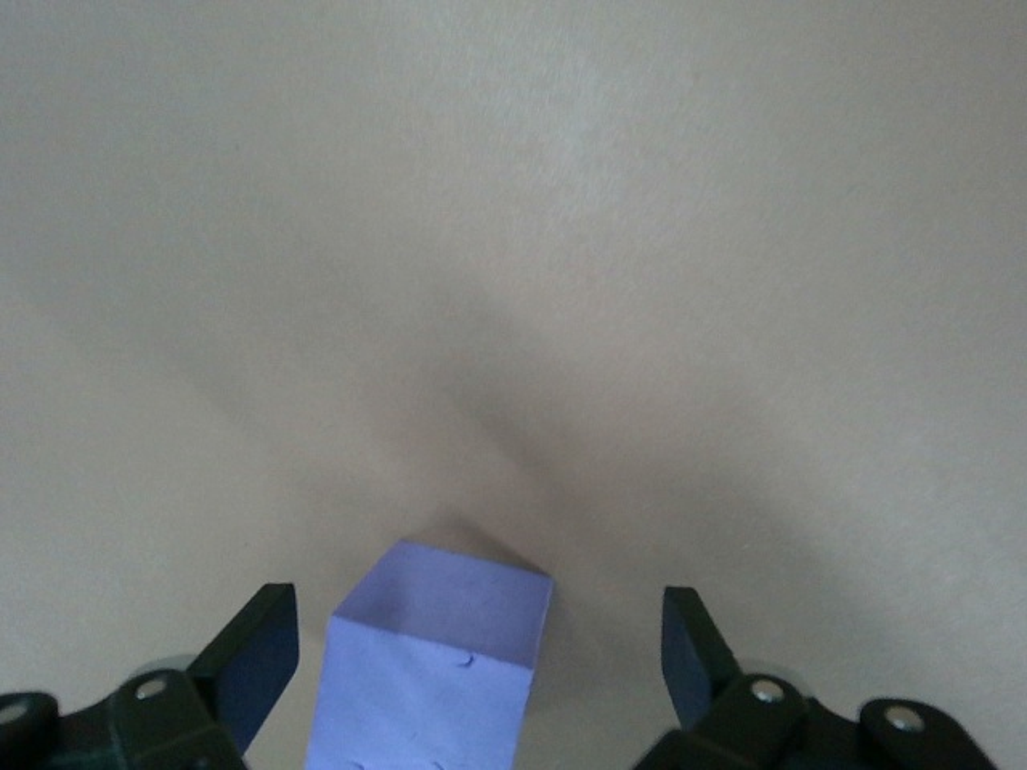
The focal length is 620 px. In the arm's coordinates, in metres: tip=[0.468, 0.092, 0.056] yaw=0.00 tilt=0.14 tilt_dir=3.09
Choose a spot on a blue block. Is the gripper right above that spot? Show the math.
Blue block: pixel (437, 634)
Spot straight below the gripper: (514, 548)
Offset right in the image ~ -0.015 m
Offset up in the image ~ -0.008 m
Image right, in the arm's axes = (cos(yaw), sin(yaw)) = (cos(0.00), sin(0.00)) = (1.000, 0.000)
Image up, in the arm's axes = (-sin(yaw), cos(yaw)) = (0.000, 1.000)
Move = offset right * image right + offset up * image up = -0.015 * (1.000, 0.000) + (-0.008) * (0.000, 1.000) = (-0.015, -0.008) m
Goal = tip + move = (0.468, 0.092) + (-0.015, -0.008) = (0.453, 0.084) m
Length of the move = sqrt((-0.015)**2 + (-0.008)**2) = 0.017 m
Lined up (within 0.02 m)? 0.017 < 0.02, so yes
